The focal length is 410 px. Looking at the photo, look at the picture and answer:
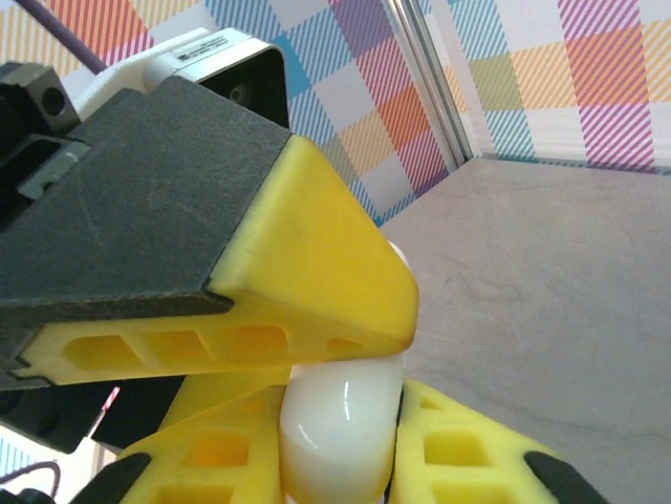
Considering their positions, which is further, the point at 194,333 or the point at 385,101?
the point at 385,101

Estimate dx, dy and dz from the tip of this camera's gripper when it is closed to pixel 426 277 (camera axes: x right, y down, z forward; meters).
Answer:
(0.124, -0.003, 0.450)

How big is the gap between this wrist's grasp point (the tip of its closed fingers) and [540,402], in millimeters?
310

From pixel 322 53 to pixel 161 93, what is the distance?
0.651 m

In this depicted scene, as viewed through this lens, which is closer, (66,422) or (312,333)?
(312,333)

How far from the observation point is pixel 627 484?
26.7cm

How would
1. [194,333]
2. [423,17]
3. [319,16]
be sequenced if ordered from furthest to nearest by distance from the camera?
1. [423,17]
2. [319,16]
3. [194,333]

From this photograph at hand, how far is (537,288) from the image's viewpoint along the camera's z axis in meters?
0.435

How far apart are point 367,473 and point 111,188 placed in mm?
61

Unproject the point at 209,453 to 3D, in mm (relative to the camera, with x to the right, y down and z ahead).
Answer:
(-21, 35, 71)

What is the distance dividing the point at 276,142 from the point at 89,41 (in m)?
0.610

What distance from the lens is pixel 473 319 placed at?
1.455 feet

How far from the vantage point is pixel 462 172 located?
2.388 feet

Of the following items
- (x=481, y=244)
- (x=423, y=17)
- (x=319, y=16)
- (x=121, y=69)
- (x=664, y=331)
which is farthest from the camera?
(x=423, y=17)

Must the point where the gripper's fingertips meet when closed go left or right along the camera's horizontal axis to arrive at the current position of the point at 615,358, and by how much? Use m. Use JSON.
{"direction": "right", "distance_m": 0.233}

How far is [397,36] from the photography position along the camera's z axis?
70.3 cm

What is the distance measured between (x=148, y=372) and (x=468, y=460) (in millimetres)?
55

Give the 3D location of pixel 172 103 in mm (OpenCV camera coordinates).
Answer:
(-29, -28, 76)

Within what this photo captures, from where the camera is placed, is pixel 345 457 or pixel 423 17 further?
pixel 423 17

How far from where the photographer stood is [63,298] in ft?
0.167

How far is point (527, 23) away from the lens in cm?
53.5

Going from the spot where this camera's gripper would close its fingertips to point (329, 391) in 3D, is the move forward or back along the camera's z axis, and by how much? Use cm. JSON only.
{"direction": "back", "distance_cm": 2.2}

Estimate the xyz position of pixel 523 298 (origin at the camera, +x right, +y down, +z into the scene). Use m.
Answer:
(0.204, 0.048, 0.433)

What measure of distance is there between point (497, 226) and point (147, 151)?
0.553 metres

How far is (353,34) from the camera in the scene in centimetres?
67.3

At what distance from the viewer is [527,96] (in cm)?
60.2

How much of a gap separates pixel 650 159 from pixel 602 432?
37.8 cm
